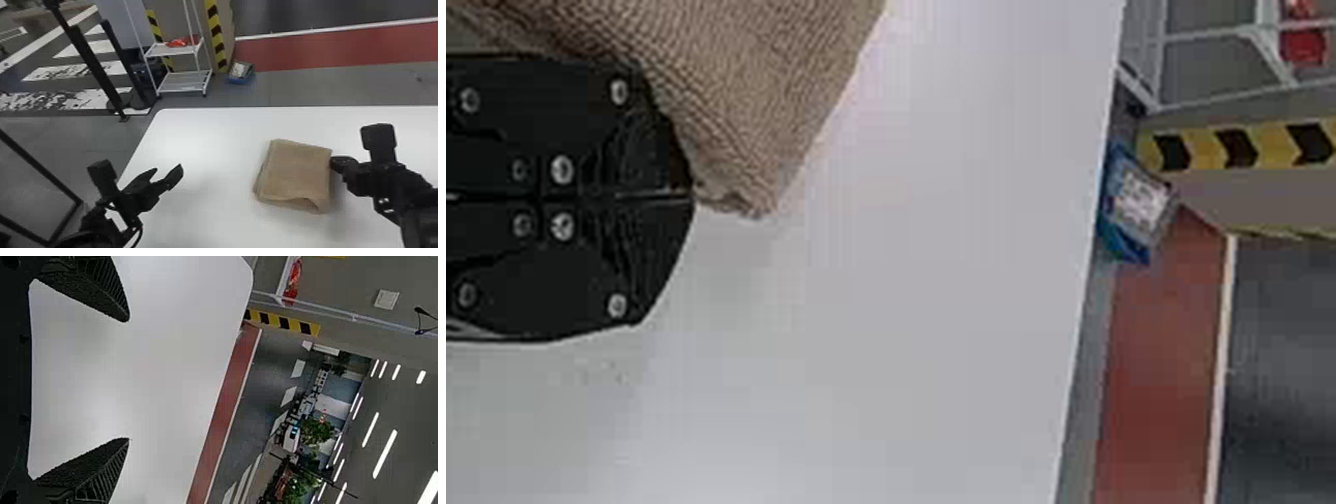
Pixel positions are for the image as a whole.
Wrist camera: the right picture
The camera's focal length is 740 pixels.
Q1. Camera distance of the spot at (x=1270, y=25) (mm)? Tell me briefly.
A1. The camera is separated from the spot at (x=1270, y=25) by 1564 mm.

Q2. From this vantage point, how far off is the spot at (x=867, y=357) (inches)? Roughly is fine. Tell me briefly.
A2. The range from the camera to the spot at (x=867, y=357) is 11 in.

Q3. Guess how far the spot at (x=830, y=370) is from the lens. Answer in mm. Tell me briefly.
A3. The spot at (x=830, y=370) has a depth from the camera of 266 mm.

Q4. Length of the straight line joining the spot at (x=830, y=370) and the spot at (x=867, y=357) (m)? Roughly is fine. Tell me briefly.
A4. The distance from the spot at (x=830, y=370) to the spot at (x=867, y=357) is 0.02 m.

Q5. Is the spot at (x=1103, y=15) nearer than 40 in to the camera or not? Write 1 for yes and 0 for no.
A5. 1

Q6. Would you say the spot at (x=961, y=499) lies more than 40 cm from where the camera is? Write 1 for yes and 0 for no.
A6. 0

